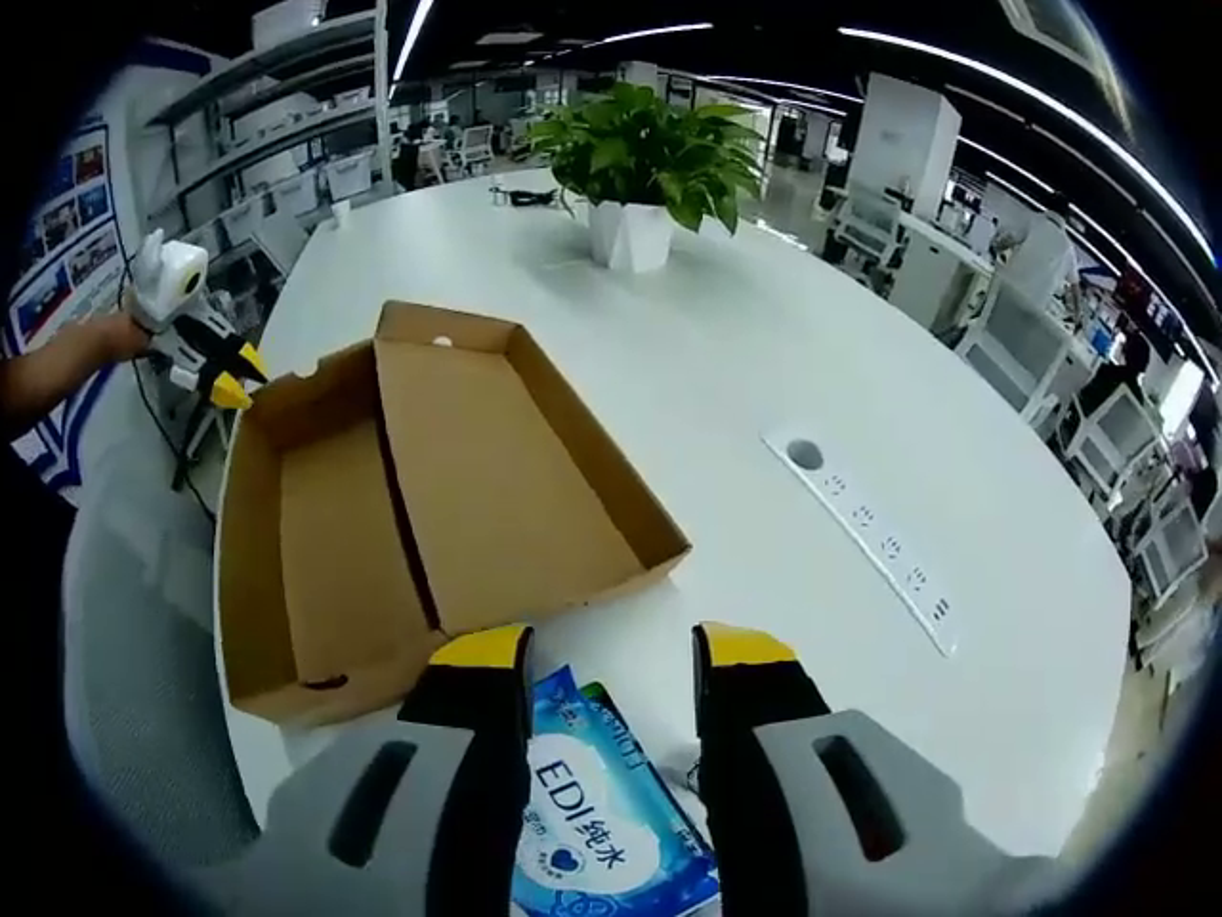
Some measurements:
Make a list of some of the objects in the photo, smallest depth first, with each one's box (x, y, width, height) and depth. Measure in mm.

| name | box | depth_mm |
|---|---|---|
| cardboard box | [220, 302, 469, 422] | 240 |
| white power strip | [762, 430, 197, 227] | 298 |
| green potted plant | [531, 82, 233, 189] | 465 |
| office chair | [832, 185, 69, 79] | 2184 |
| office chair | [454, 124, 41, 52] | 3957 |

